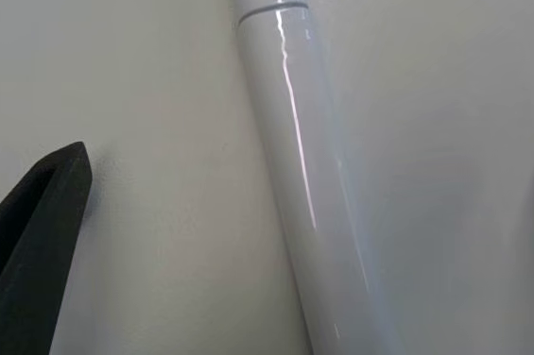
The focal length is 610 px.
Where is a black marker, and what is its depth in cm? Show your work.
Position in the image: (301, 162)
Edge pixels: (274, 197), (345, 180)
Size in the image = √((345 - 274)² + (197 - 180)²) = 73 px
Physical size ≈ 1.5 cm
Depth = focal length · physical size / size in the image = 610 · 1.5 / 73 = 12.5 cm
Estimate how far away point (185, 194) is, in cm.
13.3
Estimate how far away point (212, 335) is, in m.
0.127
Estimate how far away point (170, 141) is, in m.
0.135
